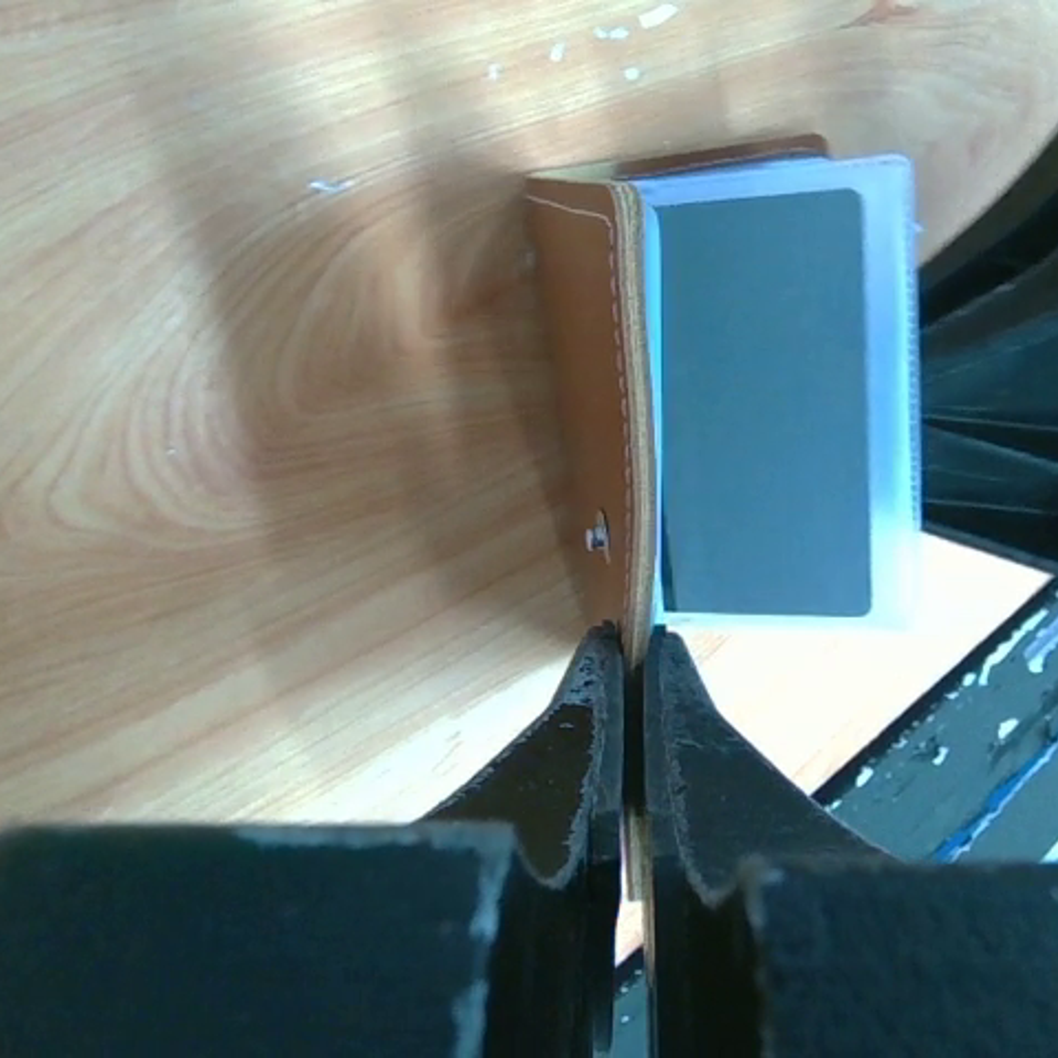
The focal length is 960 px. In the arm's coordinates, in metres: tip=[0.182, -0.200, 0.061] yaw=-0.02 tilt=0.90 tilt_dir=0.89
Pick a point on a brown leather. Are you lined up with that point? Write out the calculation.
Brown leather: at (578, 199)
Spot straight below the gripper: (468, 574)
Gap right in the image ≈ 0.007 m
Gap up in the image ≈ 0.070 m
Image right, in the arm's axes = (cos(yaw), sin(yaw)) = (cos(-0.02), sin(-0.02)) = (1.000, -0.020)
Image up, in the arm's axes = (-sin(yaw), cos(yaw)) = (0.020, 1.000)
Move = gap right * image right + gap up * image up = 0.007 * (1.000, -0.020) + 0.070 * (0.020, 1.000) = (0.008, 0.070) m
New position = tip + move = (0.182, -0.200) + (0.008, 0.070) = (0.190, -0.130) m
Distance to move = sqrt(0.008^2 + 0.070^2) = 0.070 m
Lined up (within 0.02 m)? 0.070 >= 0.02, so no
